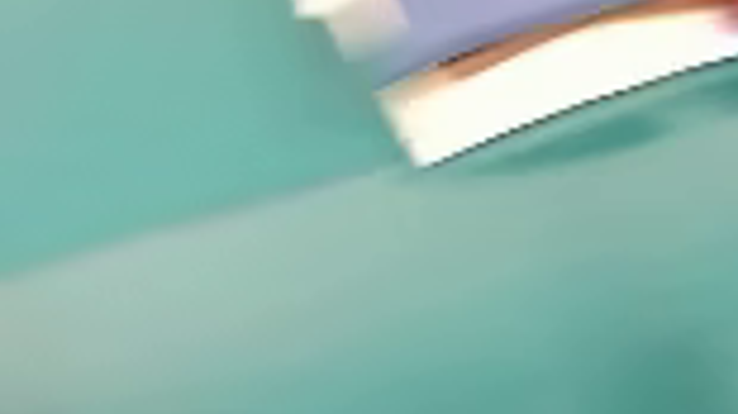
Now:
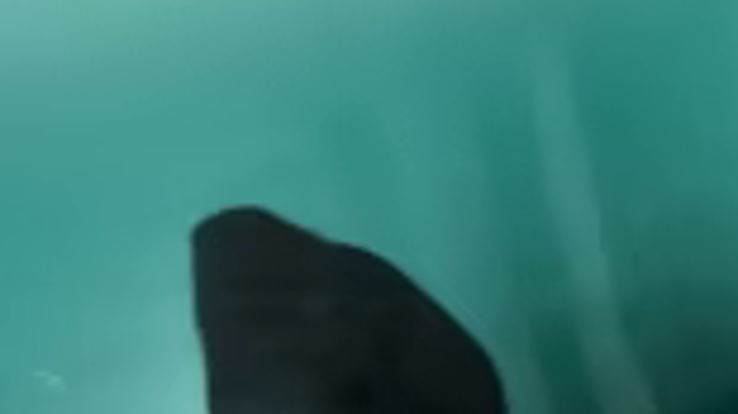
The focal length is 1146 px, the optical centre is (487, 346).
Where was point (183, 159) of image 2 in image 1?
out of view
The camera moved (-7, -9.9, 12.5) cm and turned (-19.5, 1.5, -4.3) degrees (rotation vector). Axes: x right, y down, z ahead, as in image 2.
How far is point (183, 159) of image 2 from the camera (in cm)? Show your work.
In image 1: out of view, so can't triangulate
Depth by eye ~ 43.1 cm
